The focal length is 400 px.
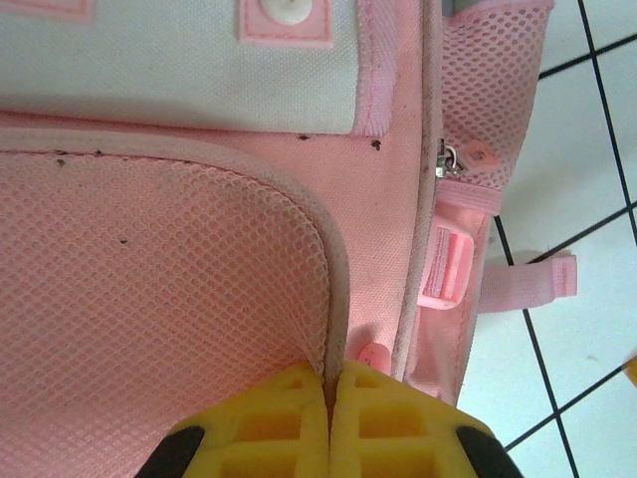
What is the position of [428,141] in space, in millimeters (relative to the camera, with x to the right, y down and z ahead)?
(35, -31, 121)

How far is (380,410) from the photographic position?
0.071m

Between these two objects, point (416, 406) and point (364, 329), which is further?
point (364, 329)

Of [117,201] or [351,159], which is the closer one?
[117,201]

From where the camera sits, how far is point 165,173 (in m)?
0.085

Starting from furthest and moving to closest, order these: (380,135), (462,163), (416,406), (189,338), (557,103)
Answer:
(557,103)
(462,163)
(380,135)
(189,338)
(416,406)

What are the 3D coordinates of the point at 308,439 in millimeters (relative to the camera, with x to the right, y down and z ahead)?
(-1, 31, 61)

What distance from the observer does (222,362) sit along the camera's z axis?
0.097m

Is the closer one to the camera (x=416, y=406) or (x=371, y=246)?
(x=416, y=406)

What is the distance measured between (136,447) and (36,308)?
4.1cm

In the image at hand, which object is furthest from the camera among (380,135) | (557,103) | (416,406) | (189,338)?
(557,103)

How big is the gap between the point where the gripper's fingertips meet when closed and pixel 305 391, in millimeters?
19

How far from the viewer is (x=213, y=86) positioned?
93 mm

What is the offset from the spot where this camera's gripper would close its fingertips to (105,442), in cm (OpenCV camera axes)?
(-5.2, 1.4, 0.0)

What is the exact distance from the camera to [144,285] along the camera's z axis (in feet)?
0.293

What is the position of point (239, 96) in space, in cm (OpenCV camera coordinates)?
(-1.9, -3.5, 9.6)

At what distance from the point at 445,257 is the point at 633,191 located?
19.6 centimetres

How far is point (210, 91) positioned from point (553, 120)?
21.8 cm

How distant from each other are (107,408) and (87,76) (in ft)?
0.250

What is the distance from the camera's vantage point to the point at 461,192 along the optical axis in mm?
145

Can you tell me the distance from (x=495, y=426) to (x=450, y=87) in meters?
0.202

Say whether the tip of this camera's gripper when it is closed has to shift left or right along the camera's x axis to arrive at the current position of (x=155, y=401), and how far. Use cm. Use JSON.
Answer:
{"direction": "left", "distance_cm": 4.0}

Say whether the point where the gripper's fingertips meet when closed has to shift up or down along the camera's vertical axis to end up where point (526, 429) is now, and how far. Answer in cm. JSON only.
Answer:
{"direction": "down", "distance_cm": 8.3}

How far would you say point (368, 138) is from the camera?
11.5cm

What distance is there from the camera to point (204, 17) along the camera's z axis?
9.1cm

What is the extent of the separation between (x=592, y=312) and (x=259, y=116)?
0.258 m

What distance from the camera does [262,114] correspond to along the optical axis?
9.9 centimetres
